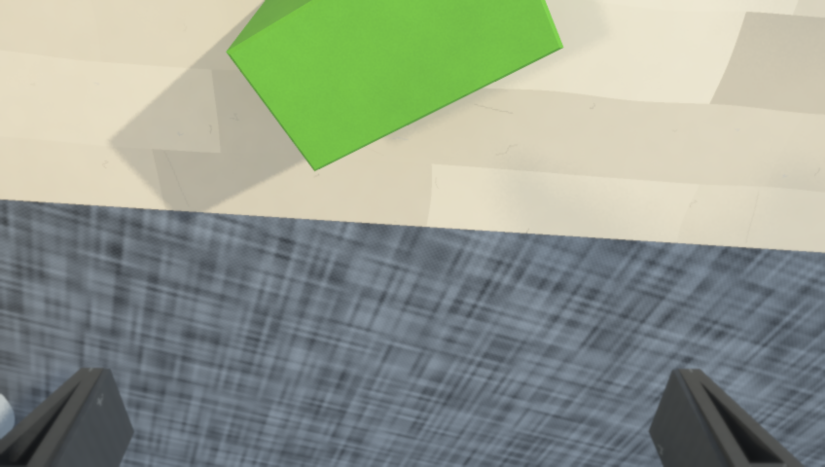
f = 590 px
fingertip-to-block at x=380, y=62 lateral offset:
0.5 cm to the left
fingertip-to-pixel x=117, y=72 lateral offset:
12.4 cm to the left
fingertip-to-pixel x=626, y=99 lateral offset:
10.2 cm to the right
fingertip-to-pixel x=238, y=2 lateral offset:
6.5 cm to the left
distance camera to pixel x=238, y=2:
24.0 cm
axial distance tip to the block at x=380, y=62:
12.4 cm
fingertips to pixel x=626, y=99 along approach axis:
18.9 cm
